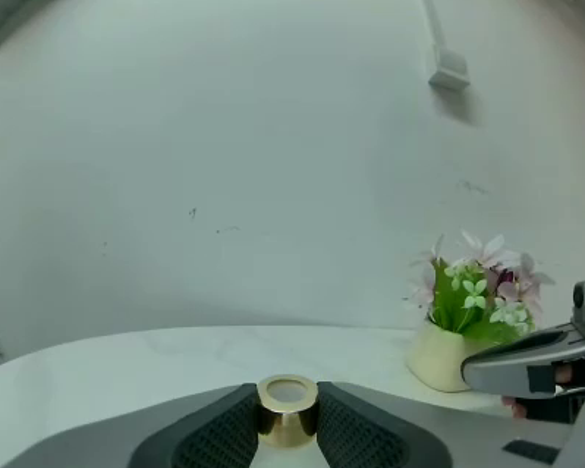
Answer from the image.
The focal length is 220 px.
<question>Verify: the gold collar at (288,410) has smaller depth from the camera than the surface at (138,88). Answer yes or no.</question>
<answer>yes</answer>
<question>Verify: the surface at (198,182) has smaller depth from the camera than the surface at (85,351). Answer yes or no.</question>
<answer>no</answer>
<question>From the camera, how far is the surface at (321,115)? Reply in plain English.</question>
<answer>It's roughly 41.7 cm from the lens.</answer>
